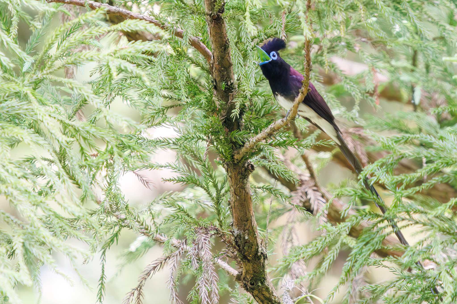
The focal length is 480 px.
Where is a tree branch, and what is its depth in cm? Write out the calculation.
Position in the image: (338, 212)
Endpoints: (269, 172), (400, 256)
Apparent size = √((400 − 269)² + (256 − 172)²) = 156 px
True size ≈ 27.5 cm
Depth = focal length × true size ÷ apparent size = 480 × 27.5 ÷ 156 = 84.6 cm
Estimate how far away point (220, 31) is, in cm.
45.5
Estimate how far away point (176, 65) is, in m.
0.465
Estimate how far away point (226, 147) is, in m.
0.462
